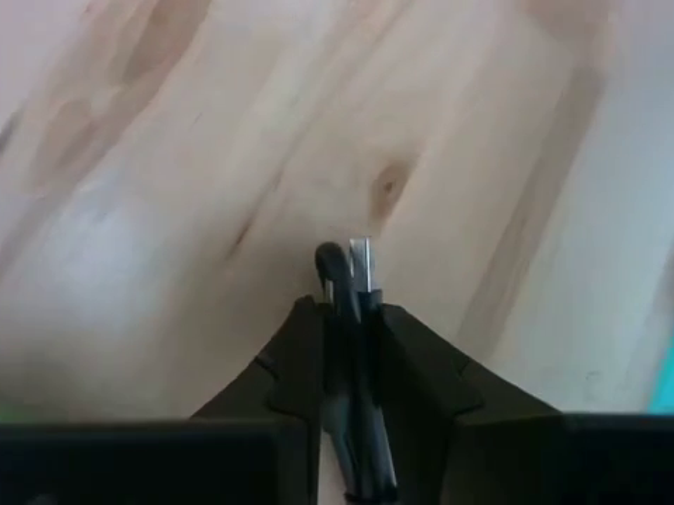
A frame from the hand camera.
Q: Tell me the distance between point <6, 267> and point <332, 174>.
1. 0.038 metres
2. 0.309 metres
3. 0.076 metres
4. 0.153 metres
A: 3.
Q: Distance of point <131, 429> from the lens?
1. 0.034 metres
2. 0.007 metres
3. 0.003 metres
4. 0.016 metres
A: 1.
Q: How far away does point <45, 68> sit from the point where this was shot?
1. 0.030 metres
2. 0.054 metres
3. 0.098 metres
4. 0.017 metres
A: 3.
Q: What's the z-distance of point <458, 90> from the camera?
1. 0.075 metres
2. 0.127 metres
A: 2.
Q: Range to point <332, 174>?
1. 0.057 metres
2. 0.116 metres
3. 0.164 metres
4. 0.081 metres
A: 2.
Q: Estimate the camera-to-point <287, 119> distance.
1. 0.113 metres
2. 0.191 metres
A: 1.
